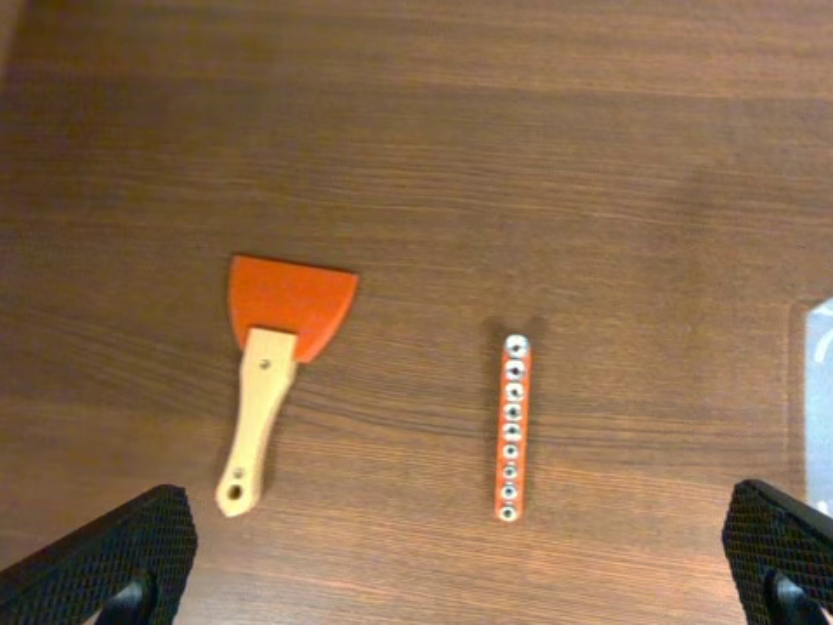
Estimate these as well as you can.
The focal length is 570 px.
The distance between the lens and the orange spatula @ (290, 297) is 412 mm.
For the fingers to line up with the orange spatula, the hand should shift 126 mm to the left.
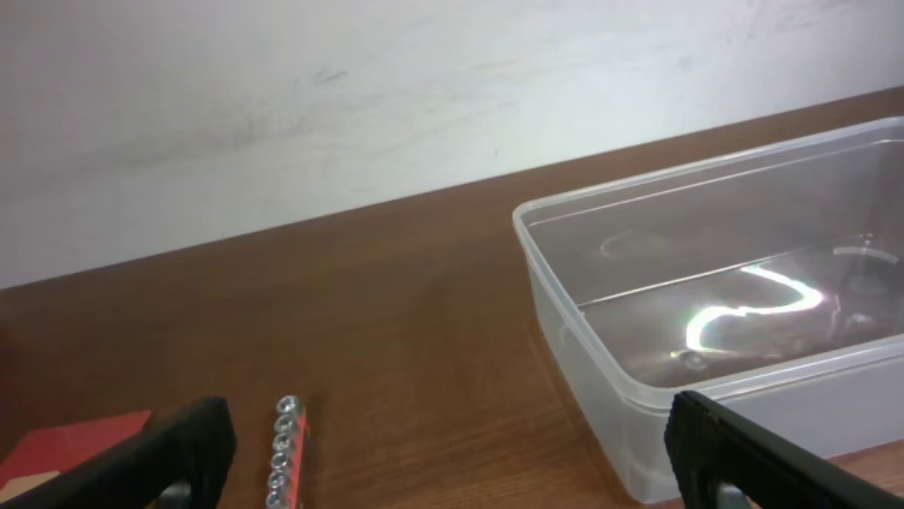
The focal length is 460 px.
The distance between the lens and the container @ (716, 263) is 373 mm.
For the fingers to line up with the container, the hand should shift 215 mm to the right.
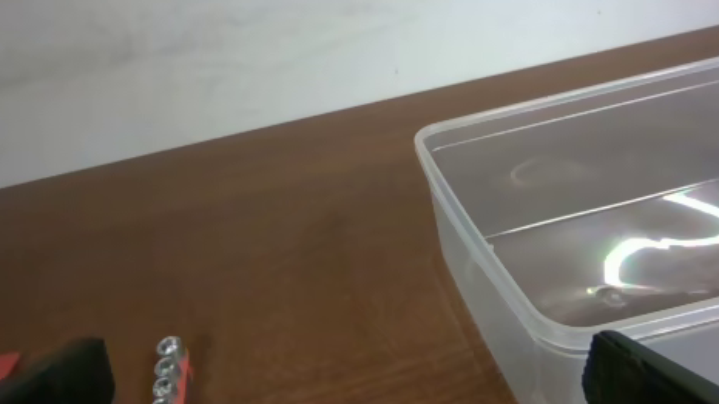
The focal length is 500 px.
The distance between the lens and the container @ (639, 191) is 374 mm.
For the fingers to line up with the container, the hand should shift 216 mm to the right.
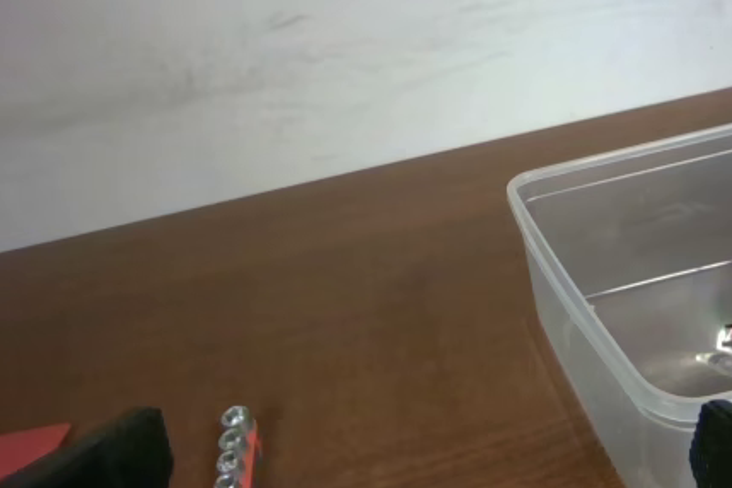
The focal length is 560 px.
The distance between the lens and the container @ (674, 226) is 354 mm.
For the fingers to line up with the container @ (674, 226), the hand should shift 154 mm to the right.
